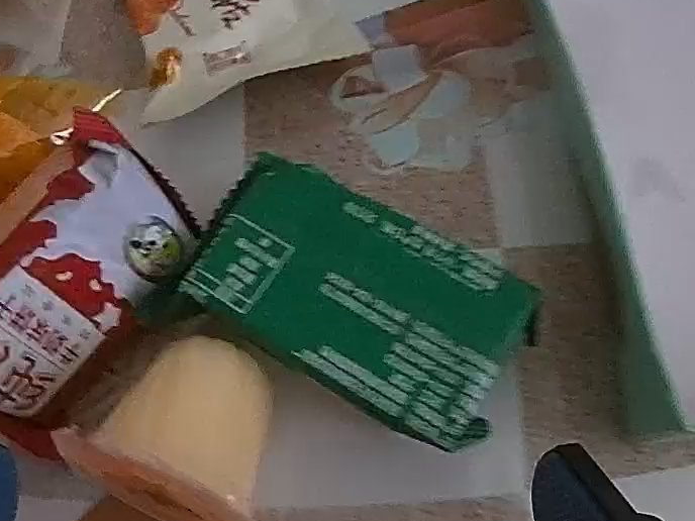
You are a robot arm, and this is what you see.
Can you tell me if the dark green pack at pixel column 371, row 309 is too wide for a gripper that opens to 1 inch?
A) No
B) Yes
B) Yes
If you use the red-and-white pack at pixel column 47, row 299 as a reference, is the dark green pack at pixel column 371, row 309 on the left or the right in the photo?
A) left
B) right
B) right
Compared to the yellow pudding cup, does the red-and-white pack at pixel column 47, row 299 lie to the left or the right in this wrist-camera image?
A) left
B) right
A) left
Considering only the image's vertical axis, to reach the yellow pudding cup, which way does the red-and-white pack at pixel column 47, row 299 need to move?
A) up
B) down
B) down
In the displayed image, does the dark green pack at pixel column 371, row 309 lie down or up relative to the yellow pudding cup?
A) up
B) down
A) up
